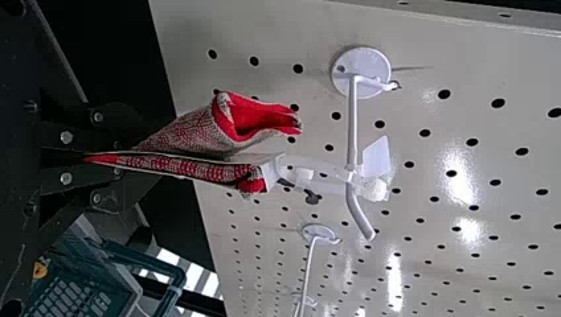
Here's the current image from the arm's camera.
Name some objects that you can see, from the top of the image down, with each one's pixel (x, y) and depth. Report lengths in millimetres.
white metal hook: [368, 66], 165 mm
white perforated metal panel: [470, 225], 231 mm
white metal hook: [312, 233], 294 mm

